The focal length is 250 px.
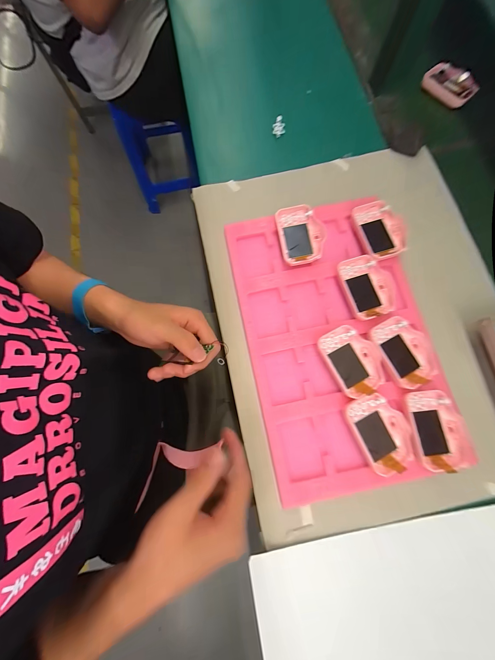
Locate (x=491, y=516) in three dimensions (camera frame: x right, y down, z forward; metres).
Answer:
(0.473, 0.360, 0.482)

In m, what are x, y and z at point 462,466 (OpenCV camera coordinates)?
(0.233, 0.148, 0.271)

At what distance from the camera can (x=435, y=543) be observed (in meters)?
0.515

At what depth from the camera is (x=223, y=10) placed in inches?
22.16

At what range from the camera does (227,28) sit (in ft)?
1.972

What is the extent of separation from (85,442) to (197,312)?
25.4 cm

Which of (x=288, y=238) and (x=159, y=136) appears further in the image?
(x=159, y=136)

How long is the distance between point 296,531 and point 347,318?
0.260m

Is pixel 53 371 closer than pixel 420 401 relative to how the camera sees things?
Yes

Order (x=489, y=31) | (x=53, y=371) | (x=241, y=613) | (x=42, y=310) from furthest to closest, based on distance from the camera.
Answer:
(x=241, y=613) → (x=489, y=31) → (x=42, y=310) → (x=53, y=371)

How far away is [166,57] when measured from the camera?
74.2 cm

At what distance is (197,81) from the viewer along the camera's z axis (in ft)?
2.528

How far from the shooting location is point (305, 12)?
556 mm

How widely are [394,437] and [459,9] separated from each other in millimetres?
733

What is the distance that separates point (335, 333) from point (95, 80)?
3.203 ft

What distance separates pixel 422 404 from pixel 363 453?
0.306 ft

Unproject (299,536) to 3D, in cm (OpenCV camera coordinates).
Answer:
(5.9, 23.3, 28.1)

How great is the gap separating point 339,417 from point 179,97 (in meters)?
1.154

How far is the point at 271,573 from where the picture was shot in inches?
23.81

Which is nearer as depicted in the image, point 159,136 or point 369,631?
point 369,631

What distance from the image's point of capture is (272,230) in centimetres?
35.9

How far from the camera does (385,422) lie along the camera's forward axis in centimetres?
29.9

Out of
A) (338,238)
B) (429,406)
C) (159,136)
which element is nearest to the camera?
(429,406)
